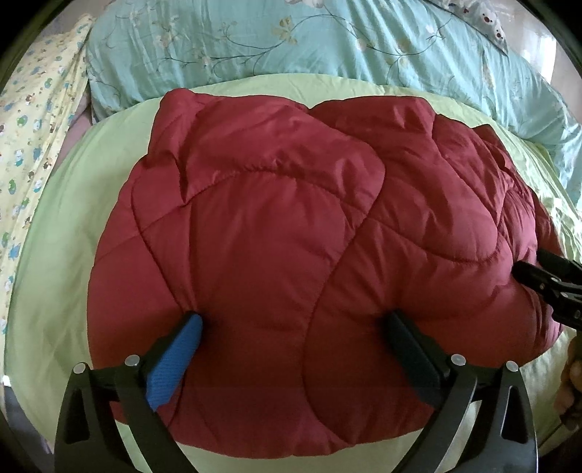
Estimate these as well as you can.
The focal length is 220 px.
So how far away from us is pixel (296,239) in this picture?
12.2 centimetres

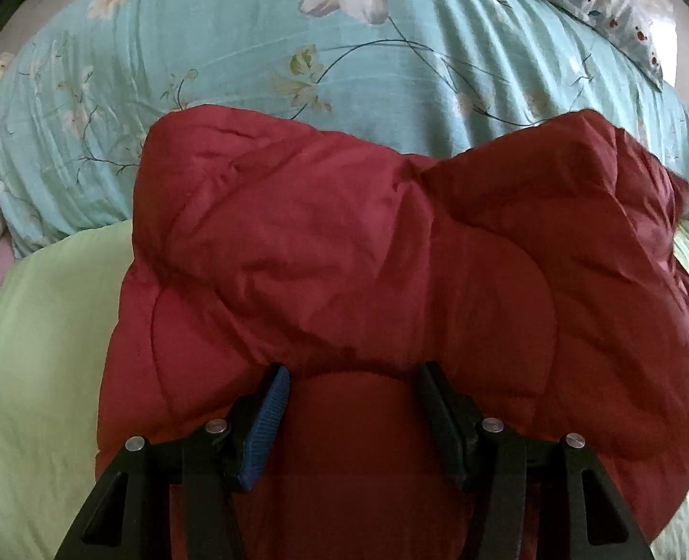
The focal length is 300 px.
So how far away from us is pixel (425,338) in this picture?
12.0 centimetres

